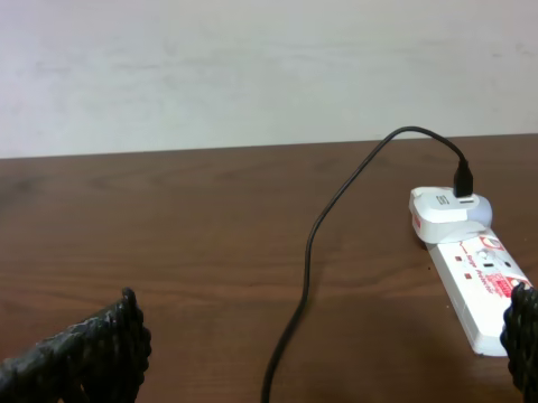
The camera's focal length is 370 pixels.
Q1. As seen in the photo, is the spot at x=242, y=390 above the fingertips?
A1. No.

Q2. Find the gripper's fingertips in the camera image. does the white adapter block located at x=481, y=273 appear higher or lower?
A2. Higher.

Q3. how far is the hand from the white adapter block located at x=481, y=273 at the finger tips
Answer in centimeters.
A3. 24.4 cm.

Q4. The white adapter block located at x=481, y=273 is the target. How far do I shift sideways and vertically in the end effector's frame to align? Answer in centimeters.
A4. Right 13.2 cm, down 10.8 cm.

